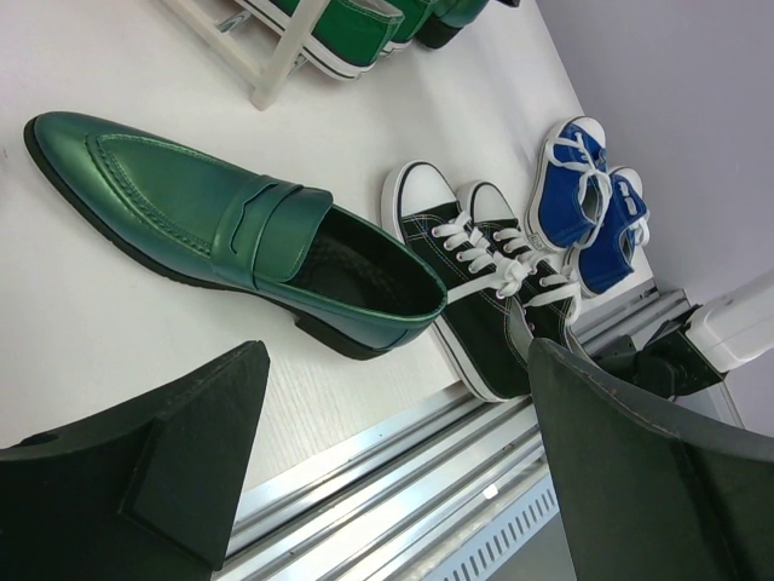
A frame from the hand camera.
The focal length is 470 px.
Question: On the image's horizontal axis, does the glossy dark green loafer @ (211, 224) fall left or right of the black sneaker @ (423, 217)?
Answer: left

Question: would the gripper's fingertips end up beyond the black sneaker @ (423, 217) after going 50 centimeters forward? Answer yes or no.
Answer: yes

